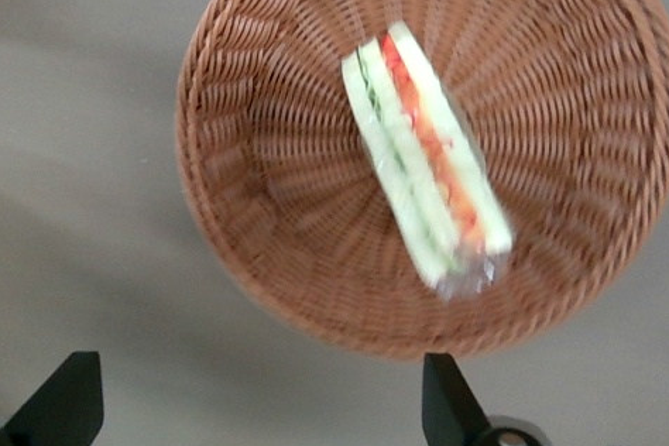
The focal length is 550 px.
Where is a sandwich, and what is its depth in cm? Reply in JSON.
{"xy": [424, 171], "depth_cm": 27.8}
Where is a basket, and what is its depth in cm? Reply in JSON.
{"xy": [263, 206], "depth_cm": 39.2}
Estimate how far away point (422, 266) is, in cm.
26.9
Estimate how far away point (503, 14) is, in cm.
33.2
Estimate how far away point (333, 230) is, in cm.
39.1
